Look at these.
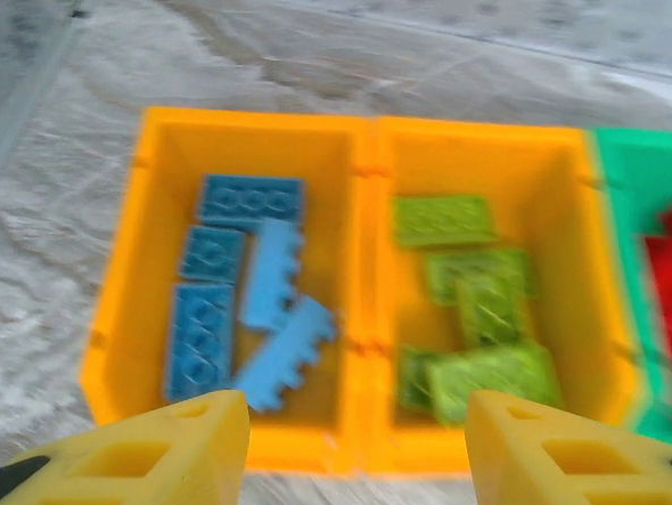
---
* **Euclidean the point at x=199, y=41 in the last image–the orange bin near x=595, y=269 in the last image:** 32.9 centimetres.
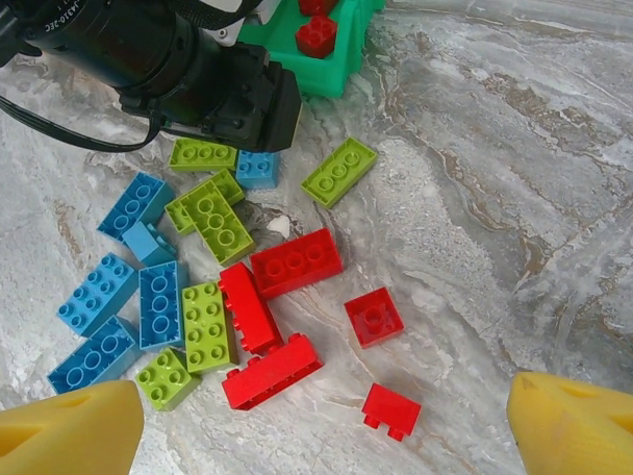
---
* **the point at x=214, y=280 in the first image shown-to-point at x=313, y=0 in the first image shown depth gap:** 12.6 centimetres.
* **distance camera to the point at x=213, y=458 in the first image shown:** 7.4 centimetres.
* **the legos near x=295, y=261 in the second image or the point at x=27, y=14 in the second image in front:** The point at x=27, y=14 in the second image.
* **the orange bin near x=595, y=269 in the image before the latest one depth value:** 21.2 centimetres.
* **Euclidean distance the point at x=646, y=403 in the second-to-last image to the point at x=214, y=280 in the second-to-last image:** 22.4 centimetres.
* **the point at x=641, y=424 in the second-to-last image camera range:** 19.8 centimetres.
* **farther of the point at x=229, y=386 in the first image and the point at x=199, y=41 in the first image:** The point at x=199, y=41 in the first image.
